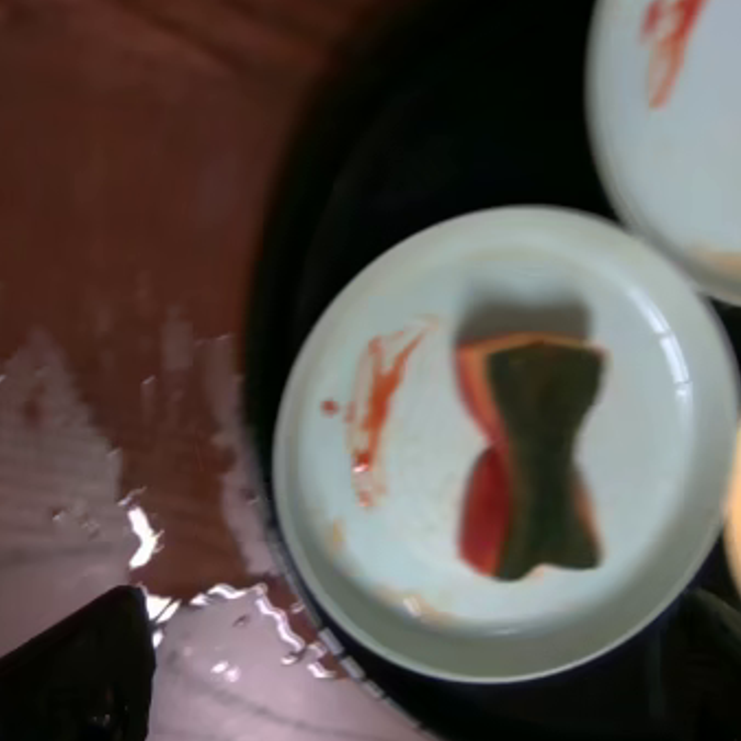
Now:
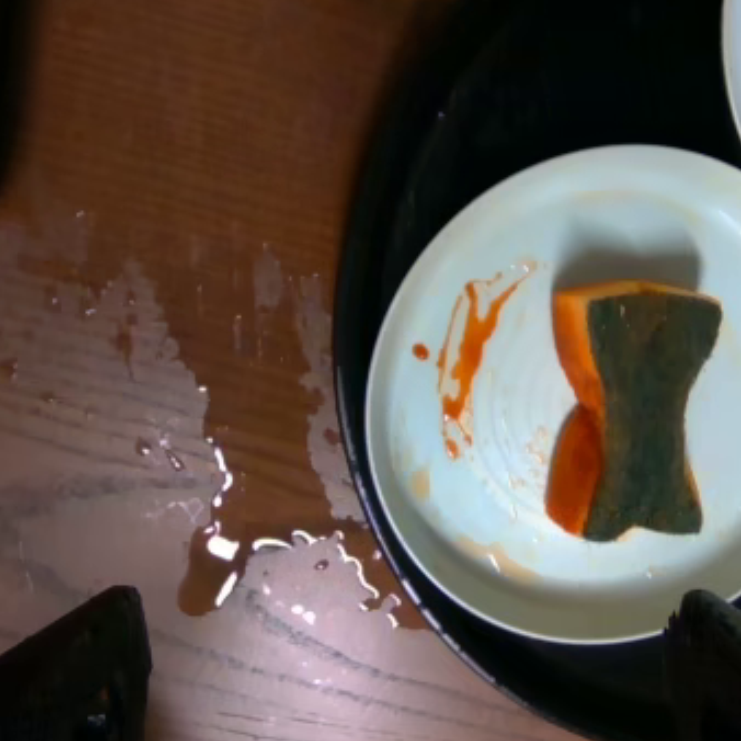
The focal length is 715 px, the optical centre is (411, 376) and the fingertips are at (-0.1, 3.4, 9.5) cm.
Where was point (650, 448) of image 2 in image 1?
[548, 490]
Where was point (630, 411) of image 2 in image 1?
[529, 456]
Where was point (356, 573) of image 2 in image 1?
[276, 627]
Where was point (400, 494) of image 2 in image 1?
[315, 547]
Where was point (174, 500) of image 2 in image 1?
[89, 566]
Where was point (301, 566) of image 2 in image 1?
[220, 625]
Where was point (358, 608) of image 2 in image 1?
[280, 662]
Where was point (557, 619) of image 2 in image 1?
[477, 659]
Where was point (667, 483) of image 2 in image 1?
[567, 522]
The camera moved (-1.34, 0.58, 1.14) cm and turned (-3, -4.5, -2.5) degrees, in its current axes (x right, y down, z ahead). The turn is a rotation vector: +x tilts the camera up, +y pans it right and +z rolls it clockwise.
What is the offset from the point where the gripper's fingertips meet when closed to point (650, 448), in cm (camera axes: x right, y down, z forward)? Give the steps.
Match in image 1: (548, 490)
Lens distortion: small
Corrected for the turn = (548, 490) rotated by (3, 4.5, 2.5) degrees = (602, 461)
Disparity in x = 602 - 650 = -48 px
Pixels from centre = 602 - 411 = 191 px
Depth = (focal length * move right - pixels from centre * move ahead) / disparity = (715 * (-1.34) - 191 * 1.14) / (-48) = (-958.1 - 217.74) / (-48) = -1175.84 / (-48) = 24.5 cm
Right of the camera = (x - centre x) * depth / focal length = (650 - 411) * 24.5 / 715 = 8.2 cm
Down from the camera = (y - centre y) * depth / focal length = (448 - 376) * 24.5 / 715 = 2.5 cm
Offset = (right, down, depth) - fingertips = (8.2, 2.5, 24.5) - (-0.1, 3.4, 9.5) = (8.3, -0.9, 15.0) cm
Between the fingers? no
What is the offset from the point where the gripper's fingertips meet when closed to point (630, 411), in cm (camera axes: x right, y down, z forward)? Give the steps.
Match in image 1: (529, 456)
Lens distortion: small
Corrected for the turn = (529, 456) rotated by (3, 4.5, 2.5) degrees = (584, 426)
Disparity in x = 584 - 630 = -46 px
Pixels from centre = 584 - 411 = 173 px
Depth = (focal length * move right - pixels from centre * move ahead) / disparity = (715 * (-1.34) - 173 * 1.14) / (-46) = (-958.1 - 197.22) / (-46) = -1155.32 / (-46) = 25.1 cm
Right of the camera = (x - centre x) * depth / focal length = (630 - 411) * 25.1 / 715 = 7.7 cm
Down from the camera = (y - centre y) * depth / focal length = (411 - 376) * 25.1 / 715 = 1.2 cm
Offset = (right, down, depth) - fingertips = (7.7, 1.2, 25.1) - (-0.1, 3.4, 9.5) = (7.8, -2.2, 15.6) cm
Between the fingers? no
